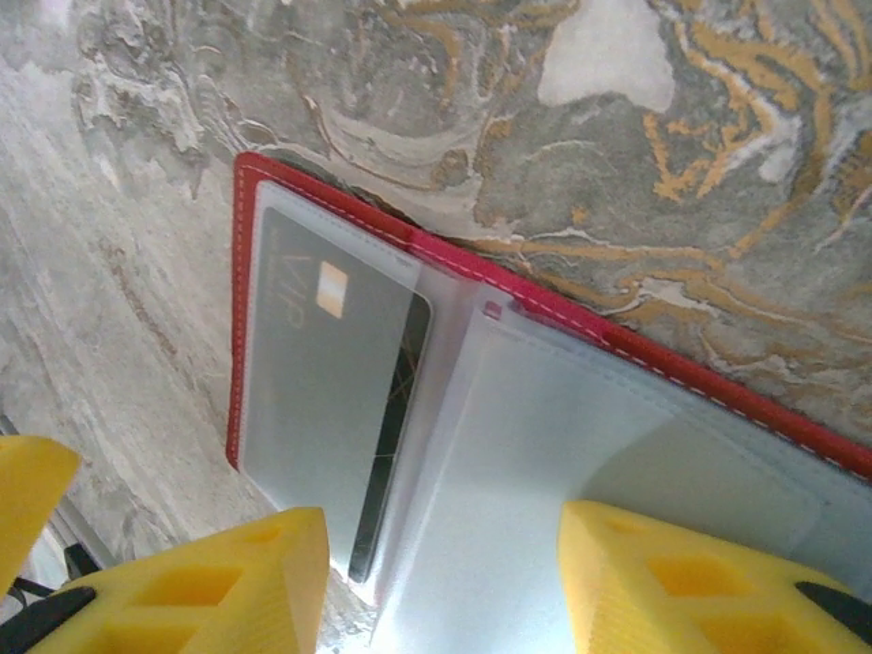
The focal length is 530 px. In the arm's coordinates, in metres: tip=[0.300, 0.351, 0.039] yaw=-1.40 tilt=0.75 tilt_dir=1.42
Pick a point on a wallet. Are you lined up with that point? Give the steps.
Wallet: pixel (425, 395)
Spot straight below the gripper: (491, 496)
Offset right in the image ≈ -0.015 m
Offset up in the image ≈ 0.018 m
Image right, in the arm's axes = (cos(yaw), sin(yaw)) = (cos(-1.40), sin(-1.40)) = (0.170, -0.985)
Image up, in the arm's axes = (-sin(yaw), cos(yaw)) = (0.985, 0.170)
Move = offset right × image right + offset up × image up = -0.015 × (0.170, -0.985) + 0.018 × (0.985, 0.170) = (0.015, 0.018) m
New position = tip + move = (0.300, 0.351) + (0.015, 0.018) = (0.315, 0.369) m
Length of the move = √(0.015² + 0.018²) = 0.023 m
Lined up (within 0.02 m)? 0.023 ≥ 0.02, so no
